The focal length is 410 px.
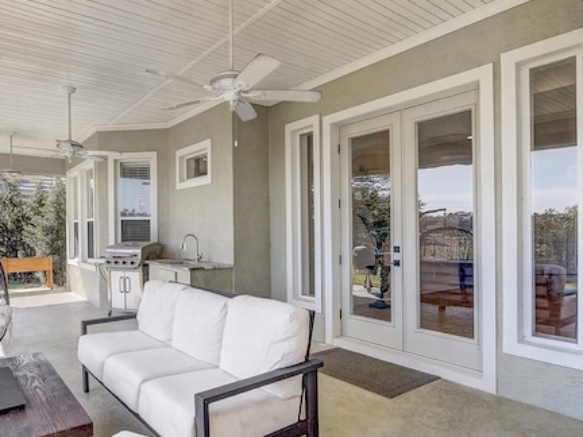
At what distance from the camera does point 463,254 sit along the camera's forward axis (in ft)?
12.7

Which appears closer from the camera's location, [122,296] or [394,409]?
[394,409]

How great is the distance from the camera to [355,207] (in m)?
4.65

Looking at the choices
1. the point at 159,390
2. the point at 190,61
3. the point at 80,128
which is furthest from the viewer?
the point at 80,128

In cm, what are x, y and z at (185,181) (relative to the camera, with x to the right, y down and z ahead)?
(-164, -56, 621)

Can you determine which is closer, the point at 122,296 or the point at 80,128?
the point at 122,296

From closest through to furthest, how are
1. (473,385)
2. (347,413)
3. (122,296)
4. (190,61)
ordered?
(347,413) < (473,385) < (190,61) < (122,296)

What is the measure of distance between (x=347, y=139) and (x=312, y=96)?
1.63 meters

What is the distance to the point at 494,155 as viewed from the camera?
3434mm

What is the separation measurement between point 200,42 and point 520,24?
258 cm

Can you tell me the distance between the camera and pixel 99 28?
3417 mm

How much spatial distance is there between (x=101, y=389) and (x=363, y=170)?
332 centimetres

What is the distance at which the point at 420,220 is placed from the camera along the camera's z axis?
4.08 m

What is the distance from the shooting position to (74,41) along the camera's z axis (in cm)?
361

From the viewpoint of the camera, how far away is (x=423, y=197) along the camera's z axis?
4072 mm

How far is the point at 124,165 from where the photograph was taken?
21.8ft

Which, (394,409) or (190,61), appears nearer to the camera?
(394,409)

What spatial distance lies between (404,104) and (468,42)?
2.34 feet

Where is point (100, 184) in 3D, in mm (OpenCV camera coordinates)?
(-3198, -571, 6623)

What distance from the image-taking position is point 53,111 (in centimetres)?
570

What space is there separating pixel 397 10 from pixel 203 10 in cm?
154

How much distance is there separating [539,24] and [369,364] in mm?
3098

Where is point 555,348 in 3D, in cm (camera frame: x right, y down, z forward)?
(186, 93, 312)
